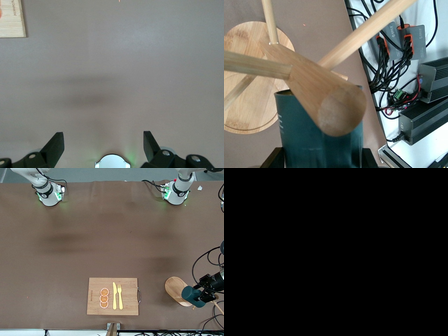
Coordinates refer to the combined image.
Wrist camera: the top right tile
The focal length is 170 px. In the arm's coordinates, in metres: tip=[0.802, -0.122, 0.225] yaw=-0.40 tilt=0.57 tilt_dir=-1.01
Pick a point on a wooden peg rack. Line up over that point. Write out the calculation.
Wooden peg rack: pixel (301, 72)
Going straight down, the gripper lands at: (277, 90)
Offset right in the image: about -0.018 m (as if seen from straight overhead; perspective puts the point's pixel right of the landing spot)
Offset up in the image: about 0.094 m
Image right, in the arm's axes = (cos(yaw), sin(yaw)) = (cos(-0.40), sin(-0.40)) = (0.921, -0.389)
Image up, in the arm's axes = (-sin(yaw), cos(yaw)) = (0.389, 0.921)
Move = offset right * image right + offset up * image up = -0.018 * (0.921, -0.389) + 0.094 * (0.389, 0.921) = (0.020, 0.094) m
New position = tip + move = (0.802, -0.122) + (0.020, 0.094) = (0.822, -0.028) m
Distance to move = sqrt(0.020^2 + 0.094^2) = 0.096 m
Lined up before moving (within 0.02 m)? 0.096 >= 0.02, so no
